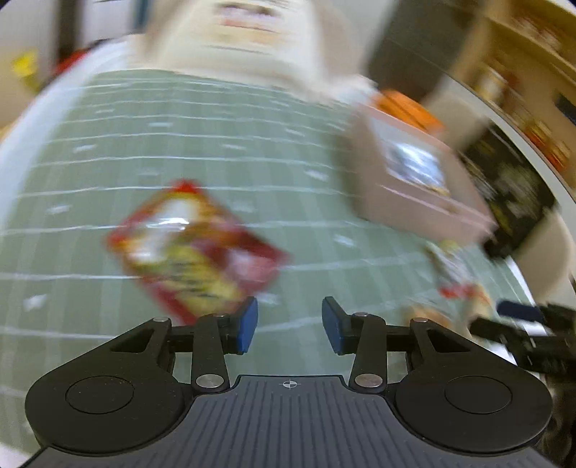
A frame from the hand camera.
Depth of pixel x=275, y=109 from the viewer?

It's 40.6 cm away.

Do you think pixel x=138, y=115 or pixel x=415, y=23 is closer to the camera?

That's pixel x=138, y=115.

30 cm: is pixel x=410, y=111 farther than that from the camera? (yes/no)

Yes.

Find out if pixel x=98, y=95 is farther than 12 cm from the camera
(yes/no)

Yes.

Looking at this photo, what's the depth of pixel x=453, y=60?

The camera is 105.8 cm from pixel x=453, y=60.

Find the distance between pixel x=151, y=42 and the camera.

It's about 42.7 cm away.

